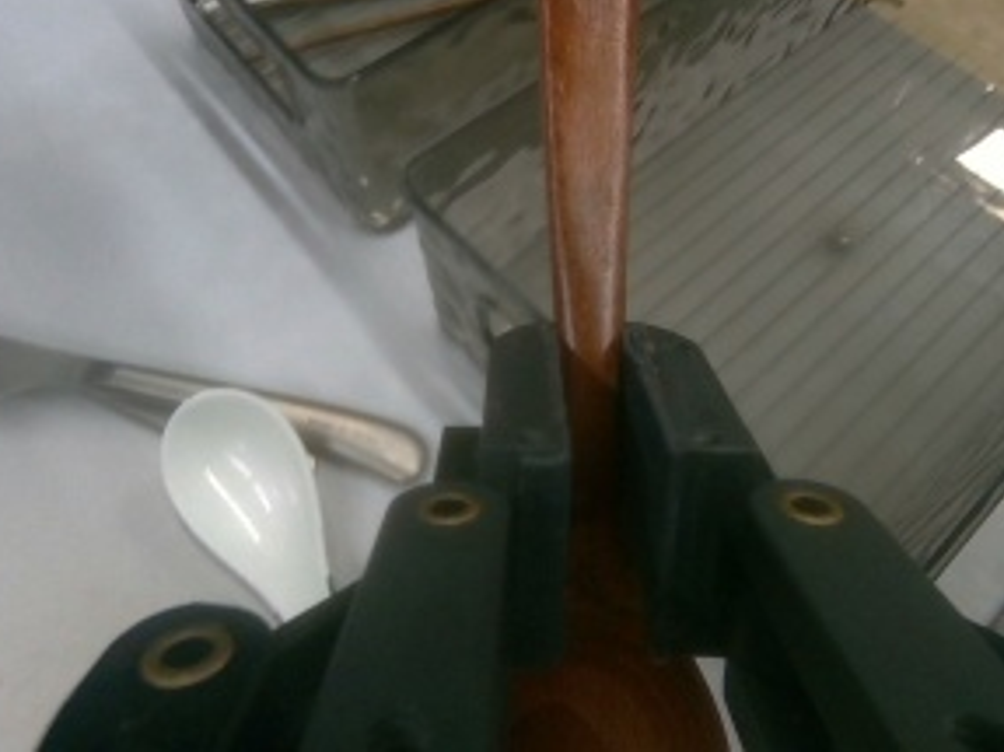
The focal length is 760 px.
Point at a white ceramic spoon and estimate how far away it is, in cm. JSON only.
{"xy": [236, 459], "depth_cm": 22.7}
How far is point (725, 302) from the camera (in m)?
0.264
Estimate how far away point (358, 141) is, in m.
0.238
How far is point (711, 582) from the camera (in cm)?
7.7
